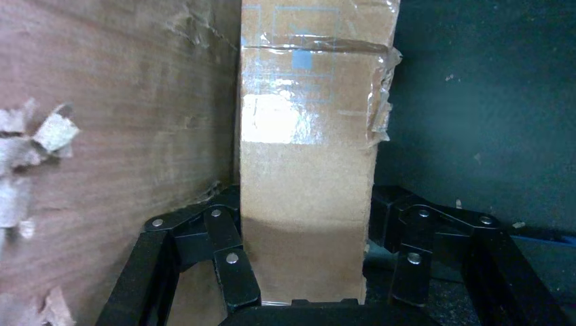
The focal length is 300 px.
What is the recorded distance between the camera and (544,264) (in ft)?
0.643

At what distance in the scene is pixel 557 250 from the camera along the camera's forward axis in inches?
7.56

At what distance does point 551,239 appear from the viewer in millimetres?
192

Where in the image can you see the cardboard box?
(308, 170)

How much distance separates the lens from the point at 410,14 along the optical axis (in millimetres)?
189

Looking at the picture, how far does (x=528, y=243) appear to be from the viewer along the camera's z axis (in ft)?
0.642
